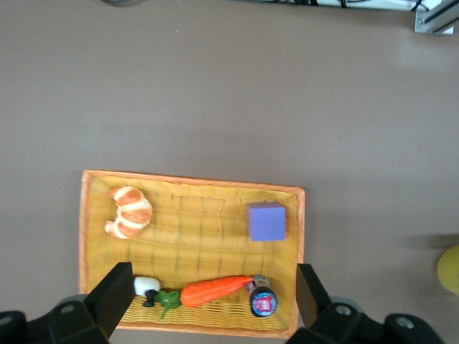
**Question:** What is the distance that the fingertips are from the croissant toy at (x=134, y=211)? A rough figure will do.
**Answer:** 0.38 m

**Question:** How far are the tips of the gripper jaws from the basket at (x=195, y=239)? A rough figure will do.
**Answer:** 0.41 m

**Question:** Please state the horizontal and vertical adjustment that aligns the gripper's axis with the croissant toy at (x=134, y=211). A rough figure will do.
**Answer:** 0.17 m left, 0.03 m down

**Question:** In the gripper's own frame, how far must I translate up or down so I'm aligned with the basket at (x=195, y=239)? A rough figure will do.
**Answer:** 0.10 m down

